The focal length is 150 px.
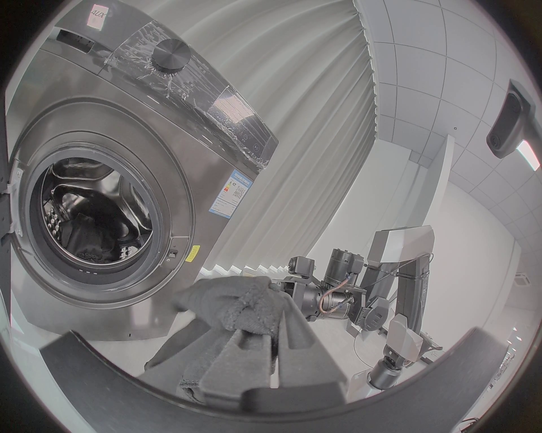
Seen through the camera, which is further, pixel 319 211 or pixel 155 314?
pixel 319 211

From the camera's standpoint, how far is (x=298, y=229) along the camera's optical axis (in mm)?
1664

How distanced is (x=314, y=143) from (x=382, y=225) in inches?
72.02

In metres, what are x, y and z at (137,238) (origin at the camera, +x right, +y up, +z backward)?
(-0.543, -0.094, -0.466)

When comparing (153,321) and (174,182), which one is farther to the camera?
(153,321)

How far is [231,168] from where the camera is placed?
297 mm

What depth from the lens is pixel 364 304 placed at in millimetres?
196

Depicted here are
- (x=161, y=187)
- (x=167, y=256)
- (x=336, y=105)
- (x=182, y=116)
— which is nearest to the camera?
(x=182, y=116)

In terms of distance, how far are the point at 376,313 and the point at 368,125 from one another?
2.49m

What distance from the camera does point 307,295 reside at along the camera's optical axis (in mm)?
185

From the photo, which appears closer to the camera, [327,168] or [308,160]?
[308,160]

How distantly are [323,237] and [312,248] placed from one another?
0.24 m

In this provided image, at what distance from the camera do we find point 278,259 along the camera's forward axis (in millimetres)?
1724

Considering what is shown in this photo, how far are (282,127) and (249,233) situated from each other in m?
0.78

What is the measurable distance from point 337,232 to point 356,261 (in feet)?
7.51

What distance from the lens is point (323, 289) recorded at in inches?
8.16

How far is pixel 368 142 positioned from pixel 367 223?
134.6 centimetres

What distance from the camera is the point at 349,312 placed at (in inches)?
8.04

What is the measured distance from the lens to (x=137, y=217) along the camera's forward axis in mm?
438

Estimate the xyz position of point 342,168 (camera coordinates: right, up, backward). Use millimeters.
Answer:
(895, 591, -1671)

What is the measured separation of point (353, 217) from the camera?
2.21 m

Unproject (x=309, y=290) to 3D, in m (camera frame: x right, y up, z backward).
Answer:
(0.055, -0.105, -0.190)

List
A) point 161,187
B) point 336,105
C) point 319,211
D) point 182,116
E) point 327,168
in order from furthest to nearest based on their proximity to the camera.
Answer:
point 319,211
point 327,168
point 336,105
point 161,187
point 182,116
